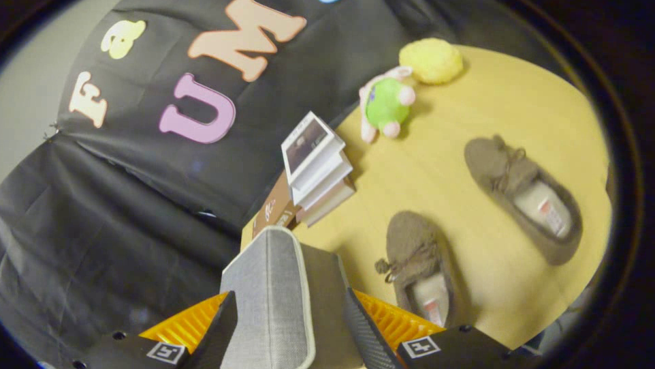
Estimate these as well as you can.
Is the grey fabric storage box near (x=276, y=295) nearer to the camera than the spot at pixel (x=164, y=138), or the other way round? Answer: the grey fabric storage box near (x=276, y=295)
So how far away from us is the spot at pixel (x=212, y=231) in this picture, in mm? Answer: roughly 978 mm
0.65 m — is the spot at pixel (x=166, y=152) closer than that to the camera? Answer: no
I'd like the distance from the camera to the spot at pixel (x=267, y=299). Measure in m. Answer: roughly 0.231 m
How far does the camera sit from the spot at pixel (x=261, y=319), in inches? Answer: roughly 8.4 in
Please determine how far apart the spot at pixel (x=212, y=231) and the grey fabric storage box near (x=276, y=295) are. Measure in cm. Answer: roughly 90.4 cm
